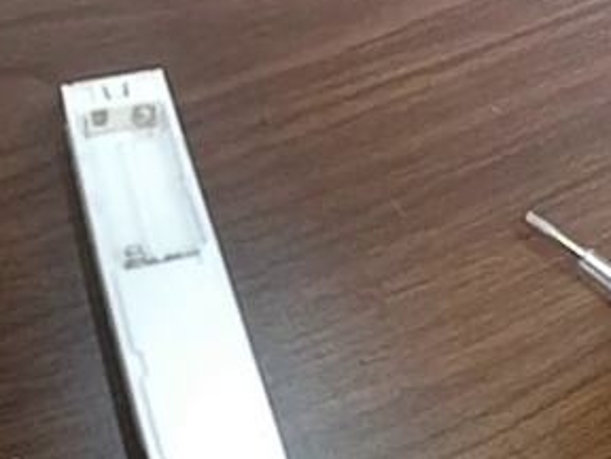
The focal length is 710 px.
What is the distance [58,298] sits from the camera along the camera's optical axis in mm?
181

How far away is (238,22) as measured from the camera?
241 millimetres

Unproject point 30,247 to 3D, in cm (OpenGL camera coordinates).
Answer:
(-7.5, -0.5, -18.6)

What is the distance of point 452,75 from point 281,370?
12.7 cm

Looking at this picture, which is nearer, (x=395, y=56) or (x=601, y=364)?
(x=601, y=364)

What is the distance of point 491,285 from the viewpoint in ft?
0.694

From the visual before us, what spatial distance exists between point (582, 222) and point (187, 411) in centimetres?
15.0

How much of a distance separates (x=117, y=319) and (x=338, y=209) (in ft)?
0.262

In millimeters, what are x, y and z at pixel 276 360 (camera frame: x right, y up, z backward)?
(-7, -34, -186)

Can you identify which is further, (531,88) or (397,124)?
(531,88)

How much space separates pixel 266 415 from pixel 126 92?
0.096m

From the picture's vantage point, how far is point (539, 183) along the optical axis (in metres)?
0.235

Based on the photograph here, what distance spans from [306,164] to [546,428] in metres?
0.106

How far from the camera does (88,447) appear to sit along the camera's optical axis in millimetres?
164

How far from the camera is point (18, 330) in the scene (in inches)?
6.85

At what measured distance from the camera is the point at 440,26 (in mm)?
262

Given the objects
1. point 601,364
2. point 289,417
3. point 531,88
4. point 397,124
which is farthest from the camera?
point 531,88

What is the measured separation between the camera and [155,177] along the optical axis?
0.180m

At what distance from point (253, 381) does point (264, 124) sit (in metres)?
0.092

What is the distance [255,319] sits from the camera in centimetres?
19.0

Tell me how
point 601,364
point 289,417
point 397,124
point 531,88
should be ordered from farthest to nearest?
point 531,88, point 397,124, point 601,364, point 289,417

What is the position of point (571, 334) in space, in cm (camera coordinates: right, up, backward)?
(8.3, -3.2, -21.0)

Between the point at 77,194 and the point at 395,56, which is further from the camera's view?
the point at 395,56
